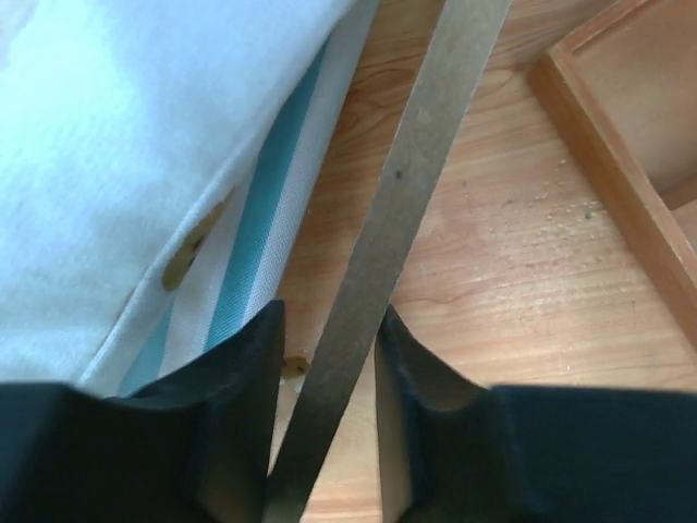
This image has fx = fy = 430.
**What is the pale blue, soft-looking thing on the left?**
It looks like a piece of fabric, perhaps a towel or cloth.

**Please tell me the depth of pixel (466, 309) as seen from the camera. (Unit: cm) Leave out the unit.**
24.4

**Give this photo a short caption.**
Gripper around a long flat strip

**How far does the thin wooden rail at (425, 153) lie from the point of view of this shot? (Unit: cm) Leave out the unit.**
9.4

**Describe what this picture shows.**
Two dark gripper fingers are on either side of a long greyish-brown strip above a wood-grain surface, with pale blue and striped fabric on the left and part of a wooden frame or tray on the right.

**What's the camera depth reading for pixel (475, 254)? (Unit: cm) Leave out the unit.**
23.8

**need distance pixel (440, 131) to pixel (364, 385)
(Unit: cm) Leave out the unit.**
20.2

